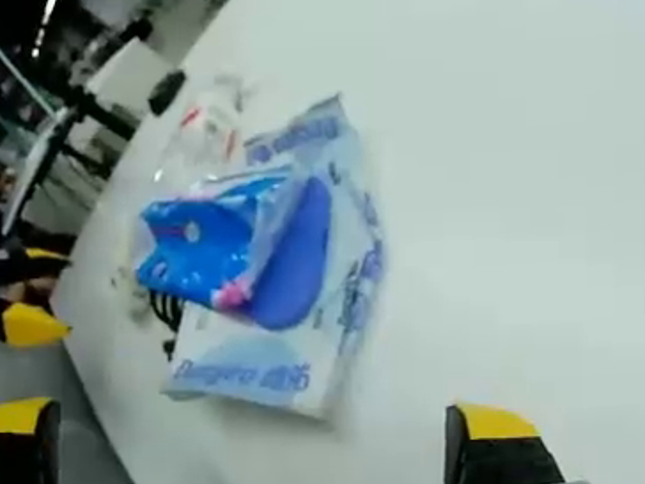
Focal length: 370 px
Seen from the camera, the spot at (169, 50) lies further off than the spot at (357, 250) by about 3252 millimeters.
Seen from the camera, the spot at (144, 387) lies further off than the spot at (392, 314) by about 87 millimeters.
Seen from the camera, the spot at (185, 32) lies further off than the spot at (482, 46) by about 3288 millimeters.
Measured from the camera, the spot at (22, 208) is 522 millimeters away.
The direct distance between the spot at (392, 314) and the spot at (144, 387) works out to 227 millimeters.
